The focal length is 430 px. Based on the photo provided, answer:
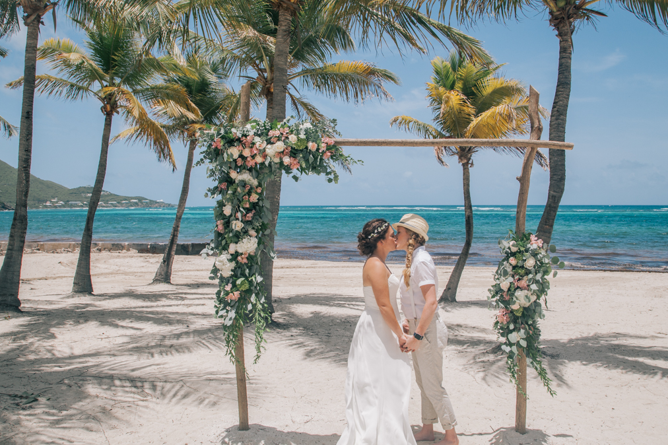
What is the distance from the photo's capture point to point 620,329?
750 cm

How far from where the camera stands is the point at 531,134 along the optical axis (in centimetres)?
415

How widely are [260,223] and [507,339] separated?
7.73ft

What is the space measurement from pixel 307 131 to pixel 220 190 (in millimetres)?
901

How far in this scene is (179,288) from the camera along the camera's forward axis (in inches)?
465

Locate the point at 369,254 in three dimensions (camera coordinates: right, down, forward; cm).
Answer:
(29, 25, 346)

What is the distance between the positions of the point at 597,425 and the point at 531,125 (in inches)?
114

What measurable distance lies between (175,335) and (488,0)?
6859mm

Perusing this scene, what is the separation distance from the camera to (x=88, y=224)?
10.3 meters

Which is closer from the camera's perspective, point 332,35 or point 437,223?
point 332,35

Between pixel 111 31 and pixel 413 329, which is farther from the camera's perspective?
pixel 111 31

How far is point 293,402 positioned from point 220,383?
97cm

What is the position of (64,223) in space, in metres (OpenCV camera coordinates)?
(-39.23, 0.13, 64.28)

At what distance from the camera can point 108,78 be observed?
1003cm

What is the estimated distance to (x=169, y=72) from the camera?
39.1 ft

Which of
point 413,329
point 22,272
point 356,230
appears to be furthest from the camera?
point 356,230

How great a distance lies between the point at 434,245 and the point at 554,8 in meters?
26.1

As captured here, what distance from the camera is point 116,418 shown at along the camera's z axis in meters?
4.04

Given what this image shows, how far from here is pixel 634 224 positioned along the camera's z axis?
164 feet

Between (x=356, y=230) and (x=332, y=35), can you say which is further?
(x=356, y=230)

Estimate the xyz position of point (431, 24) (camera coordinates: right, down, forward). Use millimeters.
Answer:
(1600, -3244, 7077)

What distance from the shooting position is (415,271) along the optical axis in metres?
3.45

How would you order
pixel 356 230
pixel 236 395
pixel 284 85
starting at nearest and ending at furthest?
pixel 236 395 < pixel 284 85 < pixel 356 230
